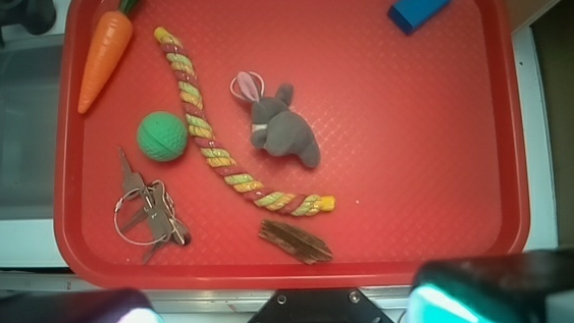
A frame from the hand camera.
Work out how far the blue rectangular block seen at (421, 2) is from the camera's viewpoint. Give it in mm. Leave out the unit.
303
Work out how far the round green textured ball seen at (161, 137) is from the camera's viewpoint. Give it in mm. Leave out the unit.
265
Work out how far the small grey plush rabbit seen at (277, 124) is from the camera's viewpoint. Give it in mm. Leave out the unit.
264
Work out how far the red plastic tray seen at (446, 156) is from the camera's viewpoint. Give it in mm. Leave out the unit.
303
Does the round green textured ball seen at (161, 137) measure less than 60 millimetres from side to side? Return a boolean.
True
